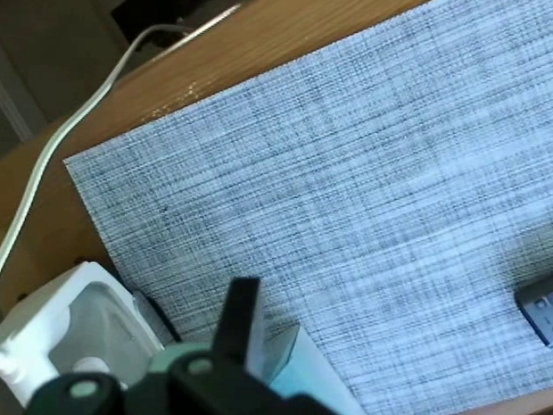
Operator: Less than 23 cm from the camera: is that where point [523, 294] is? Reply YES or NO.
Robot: NO.
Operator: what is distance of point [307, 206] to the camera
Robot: Maybe 55.4 cm.
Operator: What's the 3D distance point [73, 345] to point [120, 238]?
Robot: ~10.1 cm
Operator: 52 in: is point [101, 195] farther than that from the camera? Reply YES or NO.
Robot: NO.
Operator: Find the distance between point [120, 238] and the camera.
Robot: Depth: 60.2 cm.
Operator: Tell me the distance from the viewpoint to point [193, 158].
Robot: Roughly 56.8 cm.
